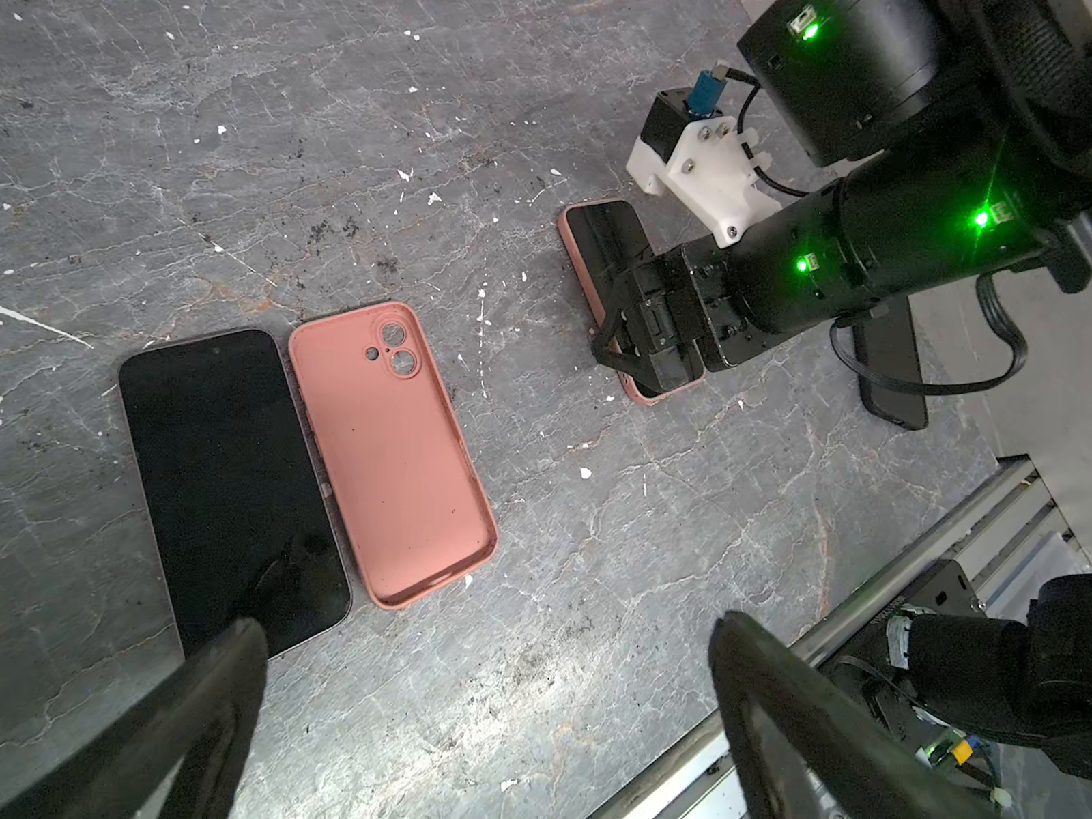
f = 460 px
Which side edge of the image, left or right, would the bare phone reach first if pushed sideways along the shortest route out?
left
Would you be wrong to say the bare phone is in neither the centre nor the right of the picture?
no
